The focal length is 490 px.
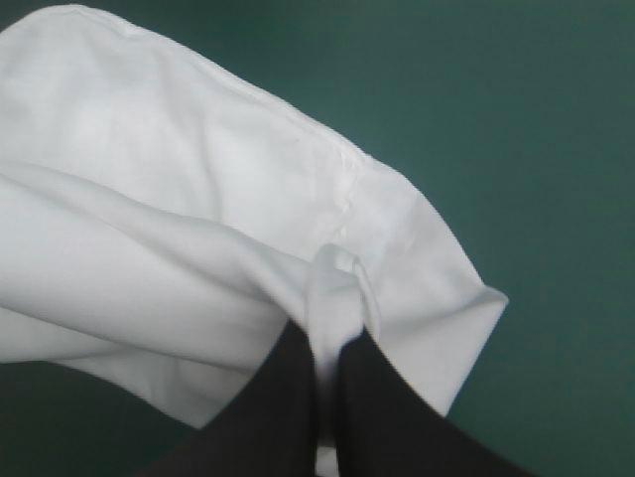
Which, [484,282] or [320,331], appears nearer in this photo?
[320,331]

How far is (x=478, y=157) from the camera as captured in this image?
232 millimetres

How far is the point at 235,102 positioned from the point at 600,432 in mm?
219

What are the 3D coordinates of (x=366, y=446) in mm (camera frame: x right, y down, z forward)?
(7, 31, 67)

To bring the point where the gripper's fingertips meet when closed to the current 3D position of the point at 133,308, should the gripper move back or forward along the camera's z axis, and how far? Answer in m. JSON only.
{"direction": "forward", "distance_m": 0.042}

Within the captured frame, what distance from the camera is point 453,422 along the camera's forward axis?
220 mm

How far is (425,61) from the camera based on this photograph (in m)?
0.240

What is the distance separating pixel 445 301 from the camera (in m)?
0.215

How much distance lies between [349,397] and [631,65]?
0.735 ft

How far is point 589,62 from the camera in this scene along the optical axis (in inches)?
9.02

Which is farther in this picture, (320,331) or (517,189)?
(517,189)

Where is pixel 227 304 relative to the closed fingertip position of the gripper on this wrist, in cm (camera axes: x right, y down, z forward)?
(-3.0, -0.3, 3.6)

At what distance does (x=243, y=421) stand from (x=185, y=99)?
0.192 m

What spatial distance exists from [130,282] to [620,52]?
23.3 centimetres

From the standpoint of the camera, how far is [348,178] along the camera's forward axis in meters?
0.224

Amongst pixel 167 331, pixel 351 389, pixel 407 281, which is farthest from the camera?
pixel 407 281

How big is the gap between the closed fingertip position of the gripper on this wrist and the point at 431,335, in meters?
0.099

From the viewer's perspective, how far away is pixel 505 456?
216mm

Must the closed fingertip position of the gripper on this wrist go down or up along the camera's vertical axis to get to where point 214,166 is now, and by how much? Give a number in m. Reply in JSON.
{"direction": "up", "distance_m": 0.054}

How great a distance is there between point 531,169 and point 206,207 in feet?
0.490

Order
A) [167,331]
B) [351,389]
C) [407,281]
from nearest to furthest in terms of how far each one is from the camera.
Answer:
1. [351,389]
2. [167,331]
3. [407,281]

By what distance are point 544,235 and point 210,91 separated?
0.556 ft

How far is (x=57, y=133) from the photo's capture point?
0.231 metres

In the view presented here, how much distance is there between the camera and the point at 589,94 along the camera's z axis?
227mm

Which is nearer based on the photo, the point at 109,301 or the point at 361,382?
the point at 361,382

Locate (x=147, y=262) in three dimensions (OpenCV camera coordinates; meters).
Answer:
(-0.057, 0.016, 0.165)

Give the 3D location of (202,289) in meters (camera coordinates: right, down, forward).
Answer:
(-0.037, 0.024, 0.160)
